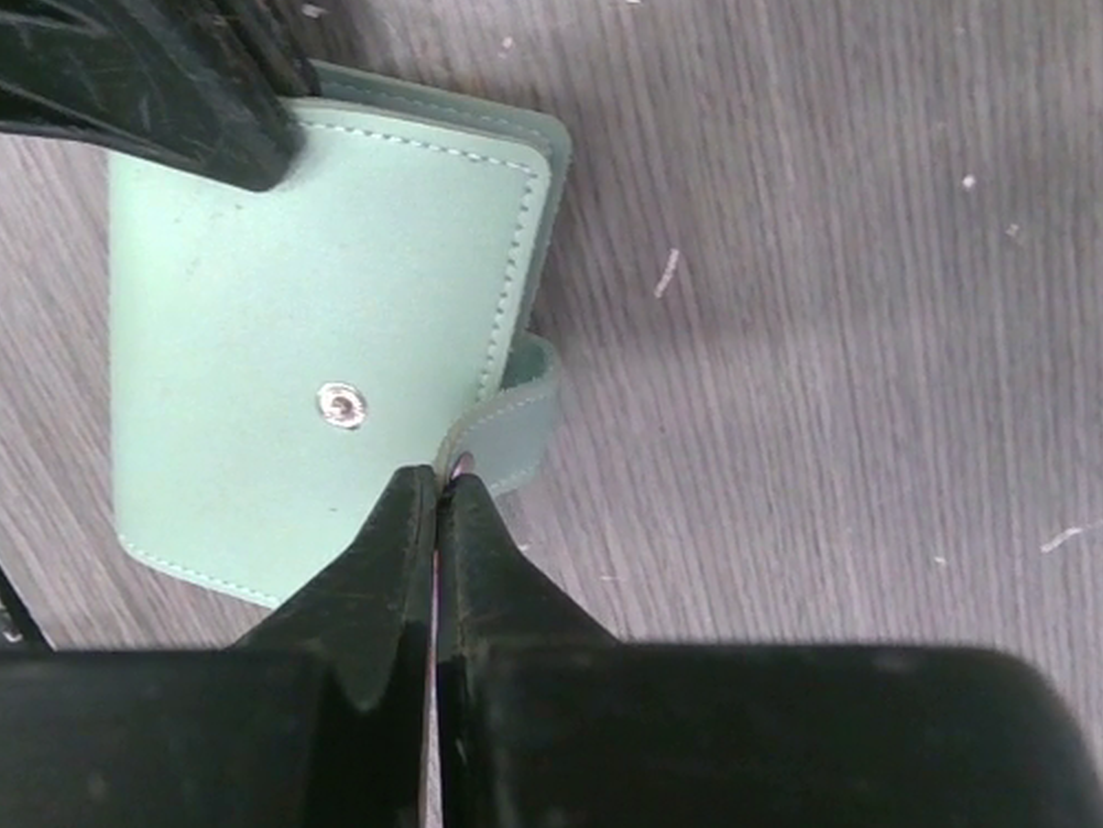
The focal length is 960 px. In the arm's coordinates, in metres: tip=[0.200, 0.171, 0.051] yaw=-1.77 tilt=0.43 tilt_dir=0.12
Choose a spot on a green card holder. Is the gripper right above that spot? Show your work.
Green card holder: pixel (324, 355)
Going straight down, the gripper lands at: (450, 434)
Error right in the picture ≈ -0.022 m
Error up in the picture ≈ 0.013 m
Picture right, in the arm's axes = (cos(yaw), sin(yaw)) = (cos(-1.77), sin(-1.77)) = (-0.198, -0.980)
Picture up, in the arm's axes = (-sin(yaw), cos(yaw)) = (0.980, -0.198)
Move = error right × picture right + error up × picture up = -0.022 × (-0.198, -0.980) + 0.013 × (0.980, -0.198) = (0.017, 0.019) m
Goal = tip + move = (0.200, 0.171) + (0.017, 0.019) = (0.217, 0.190) m
Distance to move = √(0.017² + 0.019²) = 0.025 m
Lined up (within 0.02 m)? 0.025 ≥ 0.02, so no
